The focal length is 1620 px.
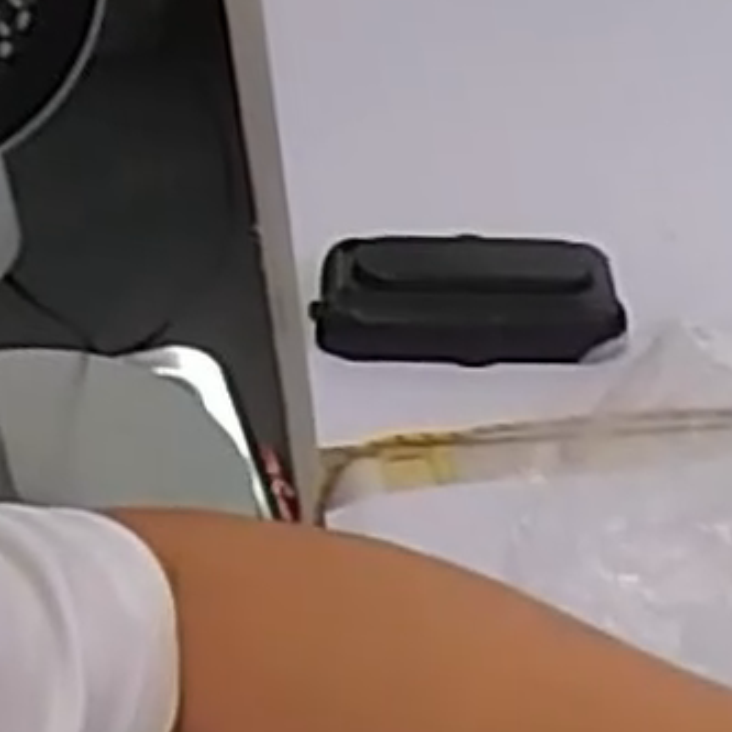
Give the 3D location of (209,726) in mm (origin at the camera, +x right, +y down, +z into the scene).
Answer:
(-38, 87, 401)

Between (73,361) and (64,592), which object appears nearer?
(64,592)

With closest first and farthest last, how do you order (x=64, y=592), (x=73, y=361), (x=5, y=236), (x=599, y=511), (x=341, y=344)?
(x=64, y=592)
(x=599, y=511)
(x=341, y=344)
(x=5, y=236)
(x=73, y=361)

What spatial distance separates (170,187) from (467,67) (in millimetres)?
1241

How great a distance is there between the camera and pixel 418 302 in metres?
0.556

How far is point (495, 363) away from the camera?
56.4 cm

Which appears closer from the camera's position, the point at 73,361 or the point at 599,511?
the point at 599,511

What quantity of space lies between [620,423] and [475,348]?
0.057 meters

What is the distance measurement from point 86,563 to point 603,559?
0.574ft

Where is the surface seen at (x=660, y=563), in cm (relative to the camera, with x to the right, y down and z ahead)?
(9.1, 6.1, 49.7)

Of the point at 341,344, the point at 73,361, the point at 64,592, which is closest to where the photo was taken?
the point at 64,592

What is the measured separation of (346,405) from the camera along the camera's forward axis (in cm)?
58.1

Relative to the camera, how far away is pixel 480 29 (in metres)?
1.053

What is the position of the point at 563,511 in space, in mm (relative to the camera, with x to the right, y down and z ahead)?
(63, 46, 516)

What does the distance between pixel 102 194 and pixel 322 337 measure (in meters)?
1.740

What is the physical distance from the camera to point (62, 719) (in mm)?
366

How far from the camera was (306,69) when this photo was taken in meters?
1.051

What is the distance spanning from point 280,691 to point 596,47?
0.719m

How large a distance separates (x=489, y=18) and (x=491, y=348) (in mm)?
539

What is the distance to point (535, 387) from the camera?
0.568m

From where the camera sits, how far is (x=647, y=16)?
1014 mm

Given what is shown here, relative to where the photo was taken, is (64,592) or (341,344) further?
(341,344)

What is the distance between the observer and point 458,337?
0.558m
